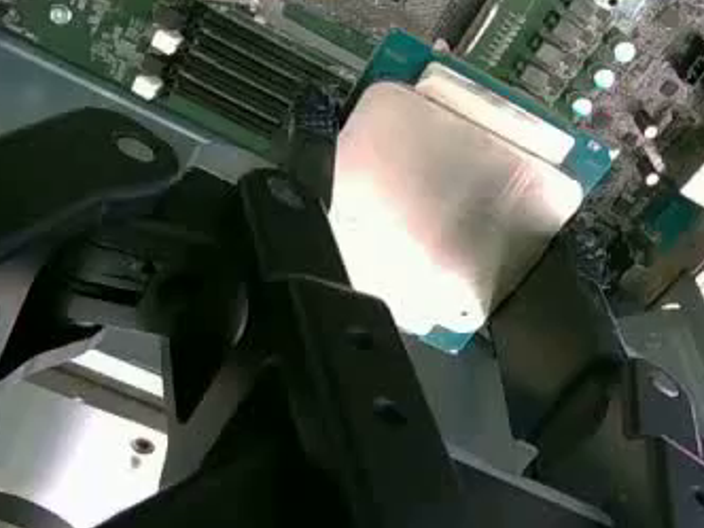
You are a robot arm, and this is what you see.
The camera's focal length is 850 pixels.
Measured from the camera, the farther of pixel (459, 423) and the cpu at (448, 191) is pixel (459, 423).
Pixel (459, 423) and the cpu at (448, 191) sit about 16.4 centimetres from each other.
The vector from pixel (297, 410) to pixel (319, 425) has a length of 0.5 centimetres.
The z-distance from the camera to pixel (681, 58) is 31.9 centimetres.
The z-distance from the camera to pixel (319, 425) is 7.5 centimetres.
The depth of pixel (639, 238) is 36.4 centimetres.
